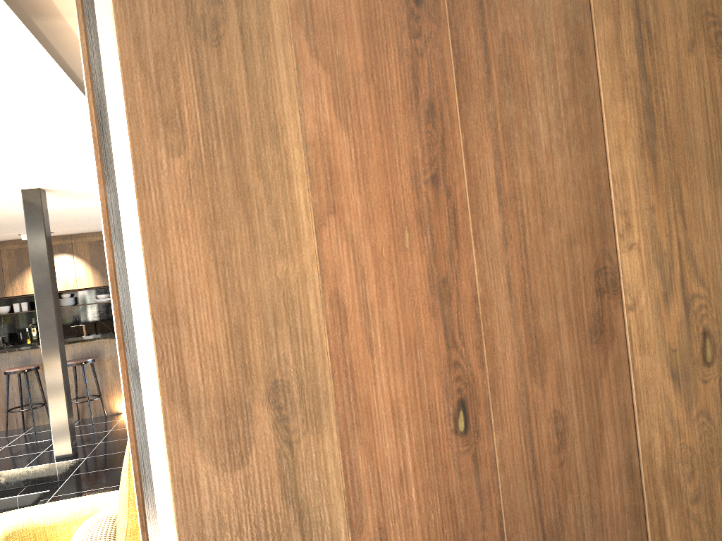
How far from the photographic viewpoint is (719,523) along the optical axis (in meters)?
1.29

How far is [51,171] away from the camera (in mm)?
5476

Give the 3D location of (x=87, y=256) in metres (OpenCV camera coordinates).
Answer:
(-4.75, -0.40, 10.86)

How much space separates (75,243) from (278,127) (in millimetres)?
10829

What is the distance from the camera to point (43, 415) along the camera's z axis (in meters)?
8.05

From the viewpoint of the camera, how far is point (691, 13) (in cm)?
129

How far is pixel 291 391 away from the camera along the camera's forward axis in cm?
113

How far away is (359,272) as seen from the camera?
1.15 meters

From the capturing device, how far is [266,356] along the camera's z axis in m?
1.12

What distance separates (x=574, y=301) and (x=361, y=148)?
0.51 meters

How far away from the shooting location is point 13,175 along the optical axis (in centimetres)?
544

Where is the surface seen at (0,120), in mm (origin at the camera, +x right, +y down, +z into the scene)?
(-2202, -971, 3817)

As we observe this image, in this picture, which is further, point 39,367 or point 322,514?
point 39,367

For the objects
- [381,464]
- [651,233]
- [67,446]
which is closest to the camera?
[381,464]

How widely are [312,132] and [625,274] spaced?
680 mm

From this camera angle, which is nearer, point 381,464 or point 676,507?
point 381,464

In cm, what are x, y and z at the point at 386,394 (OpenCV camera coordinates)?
(5, 22, 116)

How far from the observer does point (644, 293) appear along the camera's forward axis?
1.26 m

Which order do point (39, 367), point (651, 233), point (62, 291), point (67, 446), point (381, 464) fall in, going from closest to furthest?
point (381, 464) < point (651, 233) < point (67, 446) < point (39, 367) < point (62, 291)

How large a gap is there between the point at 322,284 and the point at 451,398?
1.08ft

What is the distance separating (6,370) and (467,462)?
7.91 m

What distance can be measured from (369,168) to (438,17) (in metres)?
0.32

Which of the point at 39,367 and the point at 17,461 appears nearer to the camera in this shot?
the point at 17,461
